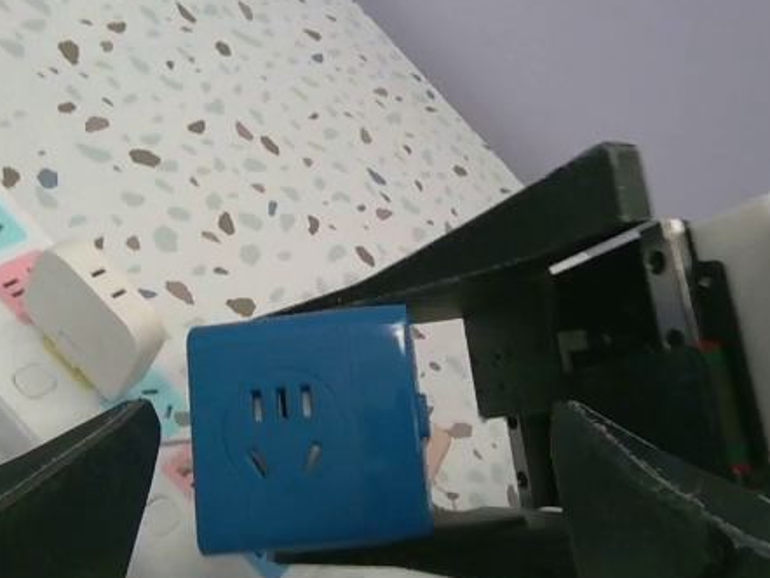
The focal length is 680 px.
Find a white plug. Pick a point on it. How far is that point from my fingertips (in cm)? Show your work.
Where the fingertips would meet: pixel (351, 415), depth ≈ 14.8 cm
White plug: pixel (82, 302), depth ≈ 28.6 cm
Ahead = object depth - fingertip depth = 28.6 - 14.8 = 13.8 cm
Right of the fingertips ≈ -12.2 cm
Down from the fingertips ≈ -2.5 cm
Straight-line distance = √(ahead² + right² + down²) = √(13.8² + (-12.2)² + (-2.5)²) = 18.6 cm
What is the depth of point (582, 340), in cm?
20.1
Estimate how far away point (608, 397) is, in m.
0.176
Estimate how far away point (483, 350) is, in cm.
23.4
